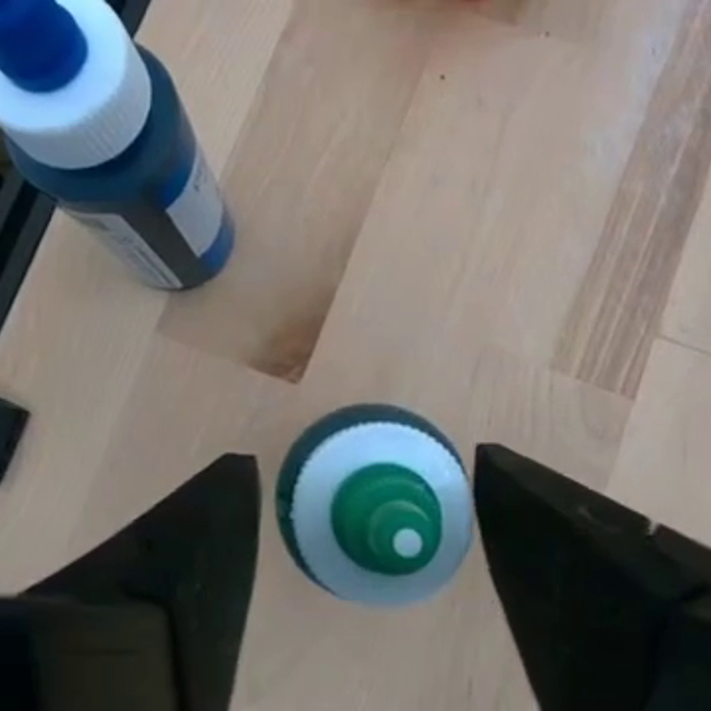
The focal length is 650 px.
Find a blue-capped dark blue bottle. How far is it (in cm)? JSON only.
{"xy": [74, 89], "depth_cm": 10.4}
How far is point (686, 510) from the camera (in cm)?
18.4
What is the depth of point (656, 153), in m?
0.197
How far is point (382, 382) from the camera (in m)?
0.191
